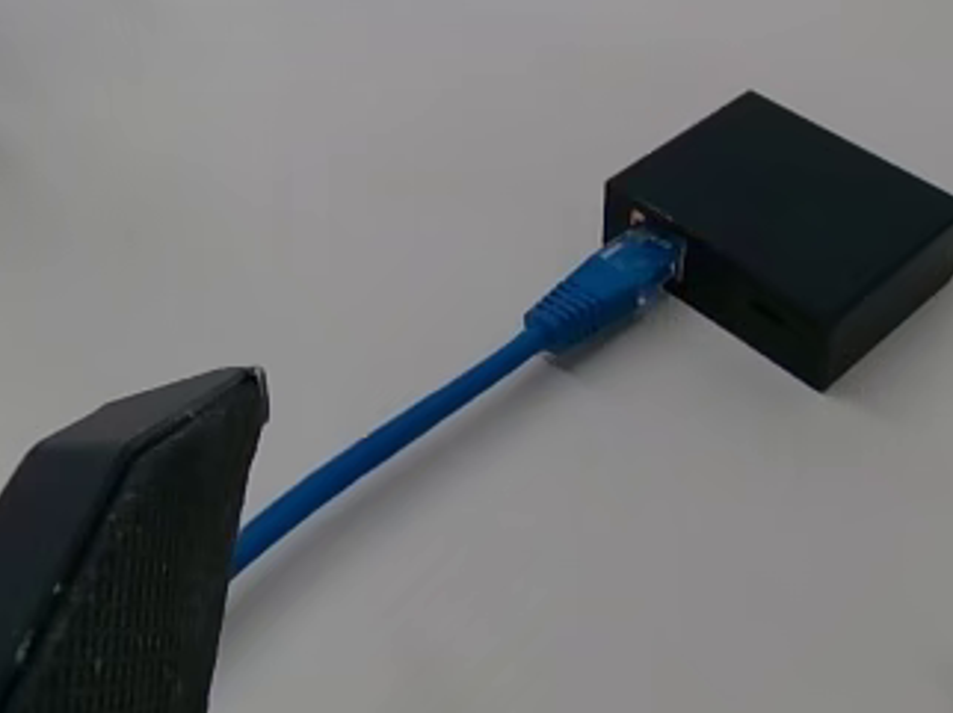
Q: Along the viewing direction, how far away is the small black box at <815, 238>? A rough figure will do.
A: It's about 21 centimetres away.
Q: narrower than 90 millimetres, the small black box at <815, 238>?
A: yep
